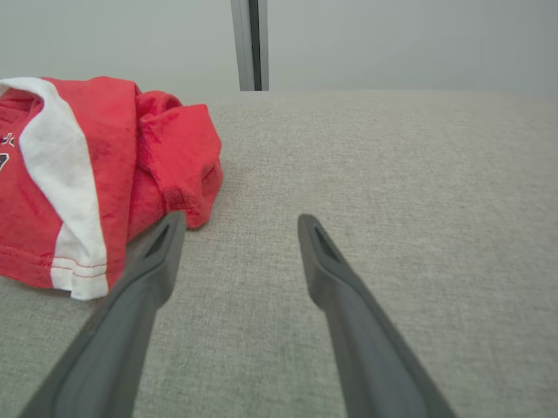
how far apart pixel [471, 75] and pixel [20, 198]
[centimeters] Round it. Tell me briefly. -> The distance from pixel [471, 75] to pixel [20, 198] is 78 centimeters.
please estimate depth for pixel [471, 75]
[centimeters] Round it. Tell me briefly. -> The distance between the lens and pixel [471, 75] is 63 centimeters.
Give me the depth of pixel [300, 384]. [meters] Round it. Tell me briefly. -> In camera coordinates, pixel [300, 384] has a depth of 0.12 meters.
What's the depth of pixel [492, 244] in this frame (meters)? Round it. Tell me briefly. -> Measured from the camera, pixel [492, 244] is 0.17 meters away.
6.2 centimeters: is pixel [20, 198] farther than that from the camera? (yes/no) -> Yes.
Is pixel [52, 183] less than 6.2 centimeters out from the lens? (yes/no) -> No.
